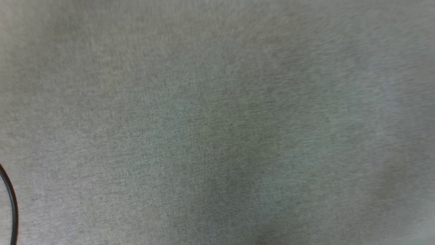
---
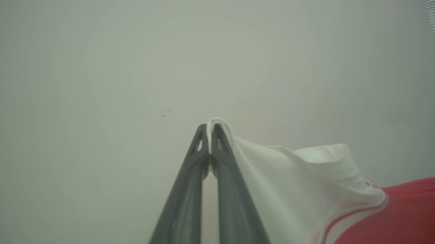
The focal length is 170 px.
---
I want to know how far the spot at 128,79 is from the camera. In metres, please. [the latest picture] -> 0.377m
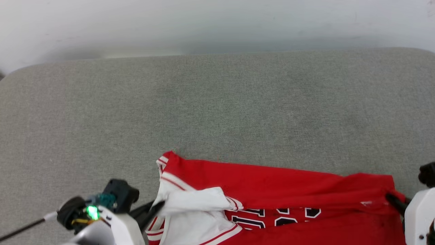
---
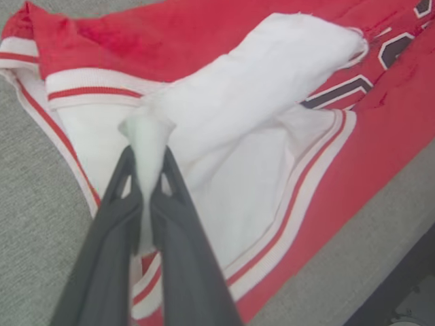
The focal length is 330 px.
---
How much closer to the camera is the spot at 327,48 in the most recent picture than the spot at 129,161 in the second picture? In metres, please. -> 0.256m
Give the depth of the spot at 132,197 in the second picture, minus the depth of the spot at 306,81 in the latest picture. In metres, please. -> 0.255m
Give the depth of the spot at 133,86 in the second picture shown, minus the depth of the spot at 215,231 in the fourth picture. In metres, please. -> 0.196m
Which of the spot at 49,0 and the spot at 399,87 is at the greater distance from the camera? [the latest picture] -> the spot at 399,87
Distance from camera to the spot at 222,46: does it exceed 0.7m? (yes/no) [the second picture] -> no
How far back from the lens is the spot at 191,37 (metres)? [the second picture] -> 0.408m
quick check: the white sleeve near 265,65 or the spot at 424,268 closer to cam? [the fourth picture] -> the white sleeve near 265,65
